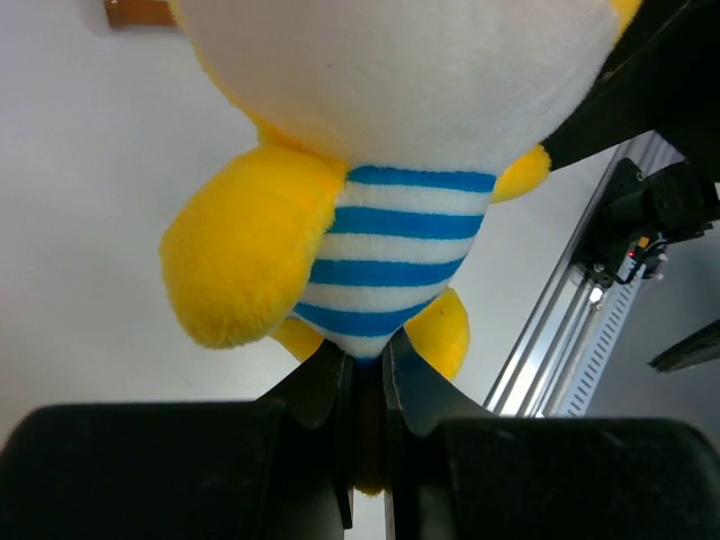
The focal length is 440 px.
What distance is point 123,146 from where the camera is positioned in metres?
0.392

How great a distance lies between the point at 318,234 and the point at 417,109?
29 mm

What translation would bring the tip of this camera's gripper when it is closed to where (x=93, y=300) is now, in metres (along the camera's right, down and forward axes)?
(-0.230, 0.006, 0.218)

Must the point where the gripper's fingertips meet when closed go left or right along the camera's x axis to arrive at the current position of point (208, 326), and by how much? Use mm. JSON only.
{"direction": "left", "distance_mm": 27}

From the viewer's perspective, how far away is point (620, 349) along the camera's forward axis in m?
0.584

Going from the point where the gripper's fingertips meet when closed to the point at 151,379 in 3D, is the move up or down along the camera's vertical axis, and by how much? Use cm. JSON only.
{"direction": "down", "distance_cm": 7.4}

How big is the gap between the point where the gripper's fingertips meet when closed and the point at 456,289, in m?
0.368

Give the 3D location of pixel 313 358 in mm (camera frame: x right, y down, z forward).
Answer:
(-12, 21, 104)

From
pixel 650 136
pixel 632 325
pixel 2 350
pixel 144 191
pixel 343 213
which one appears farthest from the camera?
pixel 650 136

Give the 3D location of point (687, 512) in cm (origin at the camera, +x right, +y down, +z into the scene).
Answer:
(2.1, 1.6, 2.9)

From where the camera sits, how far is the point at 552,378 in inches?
21.10

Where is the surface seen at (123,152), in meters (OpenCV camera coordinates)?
(-0.218, -0.106, 0.392)

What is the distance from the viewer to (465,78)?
0.071 m

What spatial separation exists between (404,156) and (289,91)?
0.98 inches

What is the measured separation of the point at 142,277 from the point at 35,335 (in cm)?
9.0

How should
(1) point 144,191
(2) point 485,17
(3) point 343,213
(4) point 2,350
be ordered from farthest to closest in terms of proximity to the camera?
(1) point 144,191 > (4) point 2,350 > (3) point 343,213 > (2) point 485,17

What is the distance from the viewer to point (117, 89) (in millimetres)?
397

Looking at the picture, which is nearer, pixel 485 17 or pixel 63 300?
pixel 485 17

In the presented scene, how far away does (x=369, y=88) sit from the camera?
0.072 m

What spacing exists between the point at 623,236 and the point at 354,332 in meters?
0.594

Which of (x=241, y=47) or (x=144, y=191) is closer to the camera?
(x=241, y=47)

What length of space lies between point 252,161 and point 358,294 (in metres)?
0.036

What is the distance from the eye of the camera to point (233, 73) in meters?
0.076

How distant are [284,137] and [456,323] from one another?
94 mm

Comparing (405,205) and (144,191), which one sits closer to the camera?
(405,205)

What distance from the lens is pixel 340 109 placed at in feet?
0.246

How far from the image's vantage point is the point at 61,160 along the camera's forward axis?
1.222ft
